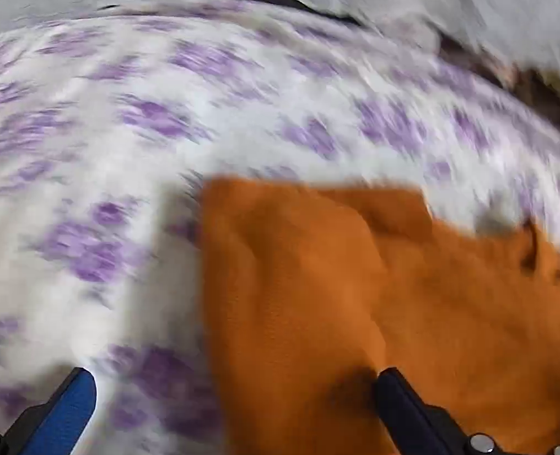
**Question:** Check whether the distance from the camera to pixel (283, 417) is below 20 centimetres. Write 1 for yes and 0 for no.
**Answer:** 1

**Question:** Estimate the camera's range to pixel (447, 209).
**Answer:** 21.8 centimetres

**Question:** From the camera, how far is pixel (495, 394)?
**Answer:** 11.6 centimetres

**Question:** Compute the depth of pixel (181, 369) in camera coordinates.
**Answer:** 11.2 centimetres

